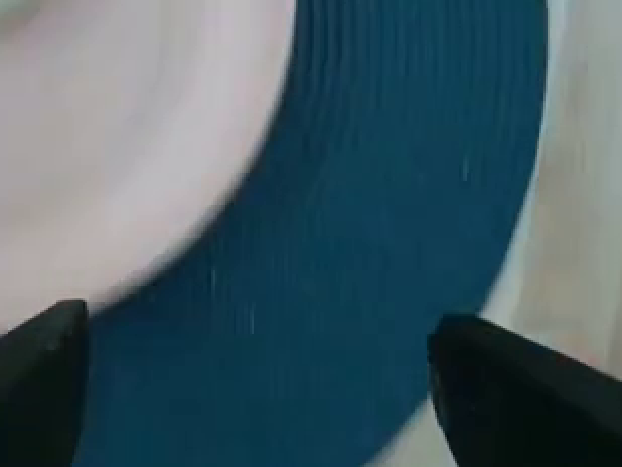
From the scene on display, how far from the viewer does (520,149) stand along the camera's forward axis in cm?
24.5

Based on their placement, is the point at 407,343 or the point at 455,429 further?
the point at 407,343

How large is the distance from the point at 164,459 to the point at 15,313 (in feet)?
0.241

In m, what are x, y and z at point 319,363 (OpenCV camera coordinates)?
(0.002, 0.043, 0.219)

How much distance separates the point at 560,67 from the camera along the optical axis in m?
0.255

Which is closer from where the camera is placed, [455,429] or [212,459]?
[455,429]

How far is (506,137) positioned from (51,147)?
0.156 metres

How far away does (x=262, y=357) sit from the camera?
0.694 ft

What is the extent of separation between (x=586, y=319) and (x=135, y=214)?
0.179 metres

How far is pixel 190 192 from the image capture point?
17.7cm

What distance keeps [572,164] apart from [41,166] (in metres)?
0.191

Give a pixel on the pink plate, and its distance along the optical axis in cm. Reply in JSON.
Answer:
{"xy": [61, 153], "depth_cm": 18.0}

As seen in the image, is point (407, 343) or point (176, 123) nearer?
point (176, 123)

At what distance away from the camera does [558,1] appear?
9.99 inches

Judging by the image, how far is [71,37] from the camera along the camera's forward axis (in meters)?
0.182

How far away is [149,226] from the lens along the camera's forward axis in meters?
0.172

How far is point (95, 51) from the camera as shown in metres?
0.184

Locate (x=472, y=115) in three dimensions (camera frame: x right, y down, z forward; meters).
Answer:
(0.055, -0.041, 0.237)
